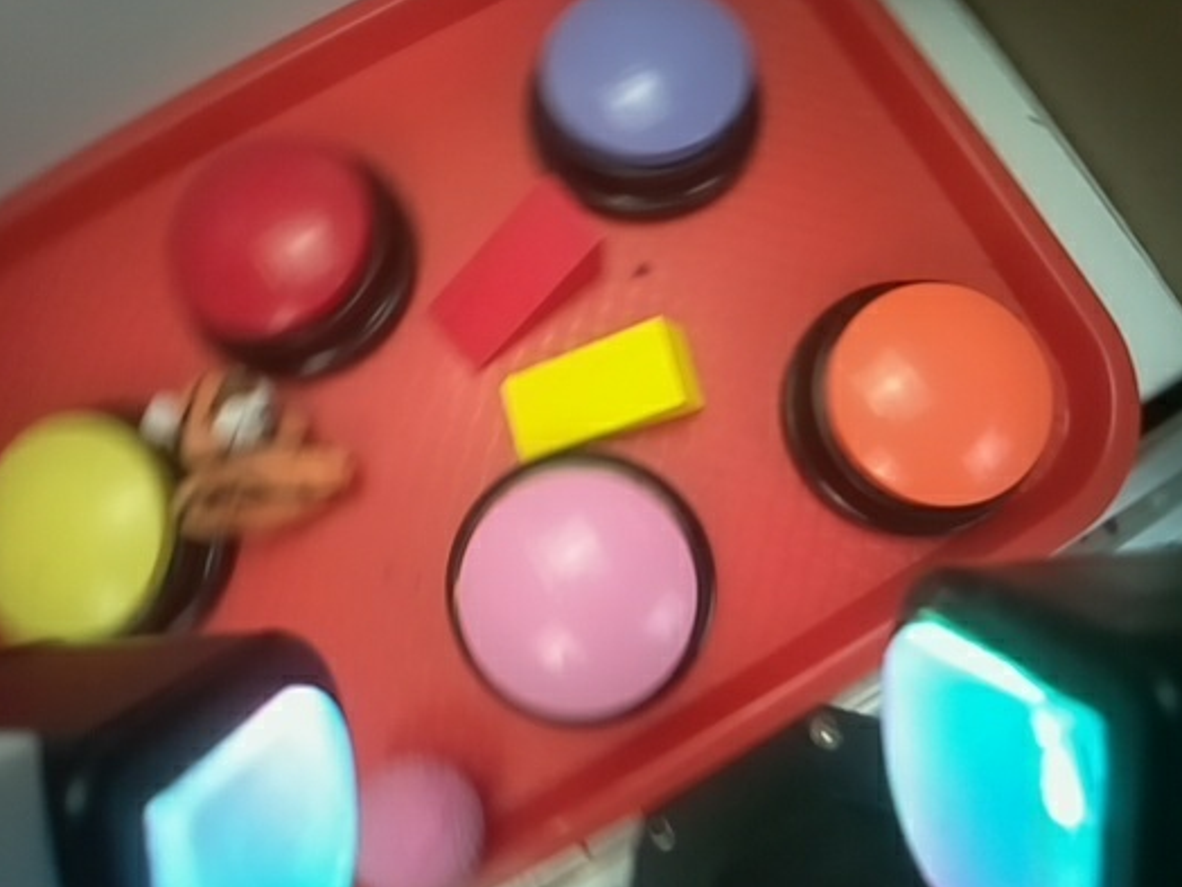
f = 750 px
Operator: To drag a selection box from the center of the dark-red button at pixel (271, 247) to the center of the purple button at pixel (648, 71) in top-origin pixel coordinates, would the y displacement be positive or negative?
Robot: Negative.
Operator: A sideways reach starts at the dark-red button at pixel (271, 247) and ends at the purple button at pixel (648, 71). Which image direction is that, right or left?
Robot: Right.
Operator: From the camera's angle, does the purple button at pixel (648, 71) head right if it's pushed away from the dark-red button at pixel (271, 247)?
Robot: Yes.
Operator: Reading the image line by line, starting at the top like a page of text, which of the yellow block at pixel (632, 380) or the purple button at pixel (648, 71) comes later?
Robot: The yellow block.
